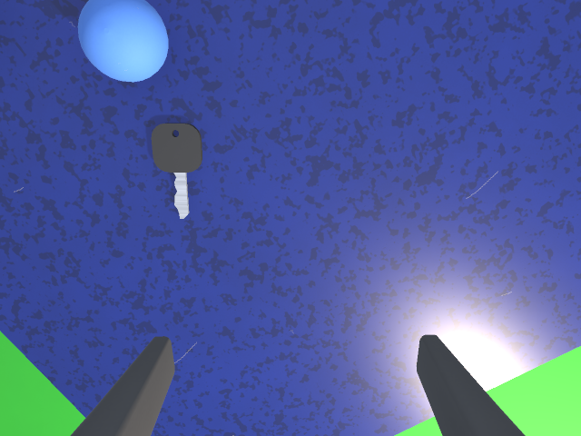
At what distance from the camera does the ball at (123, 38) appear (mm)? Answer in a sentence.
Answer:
The ball at (123, 38) sits 166 mm from the camera.
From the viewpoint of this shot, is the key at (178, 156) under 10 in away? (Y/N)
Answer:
Y
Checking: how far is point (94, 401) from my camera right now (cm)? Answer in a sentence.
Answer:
The camera is separated from point (94, 401) by 26.9 cm.
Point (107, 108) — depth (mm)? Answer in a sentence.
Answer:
The camera is separated from point (107, 108) by 212 mm.
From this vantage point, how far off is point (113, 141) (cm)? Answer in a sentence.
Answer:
Looking through the camera, point (113, 141) is about 21.7 cm away.
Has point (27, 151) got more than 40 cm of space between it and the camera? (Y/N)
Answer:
N
